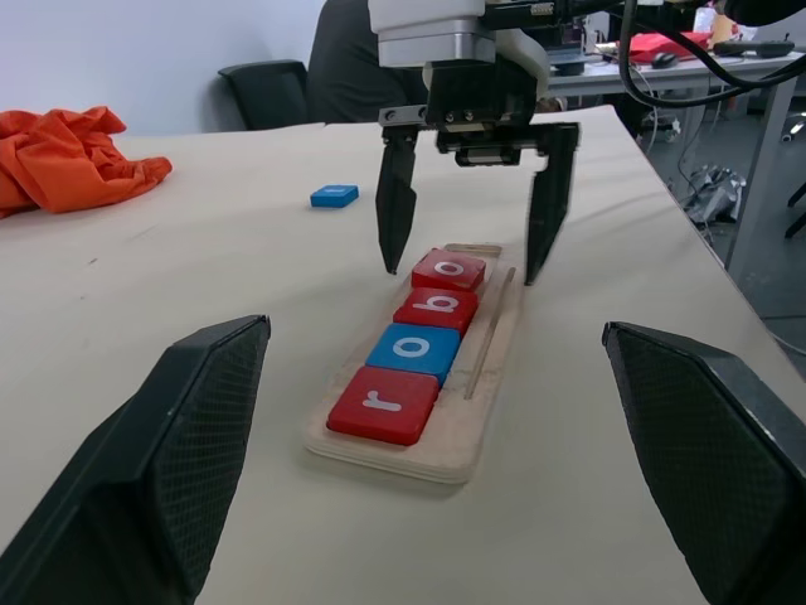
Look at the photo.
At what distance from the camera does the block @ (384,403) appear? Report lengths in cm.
16.6 centimeters
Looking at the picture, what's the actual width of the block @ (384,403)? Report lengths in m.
0.032 meters
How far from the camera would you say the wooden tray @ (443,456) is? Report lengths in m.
0.151 meters
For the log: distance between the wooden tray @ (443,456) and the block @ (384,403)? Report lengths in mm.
27 millimeters
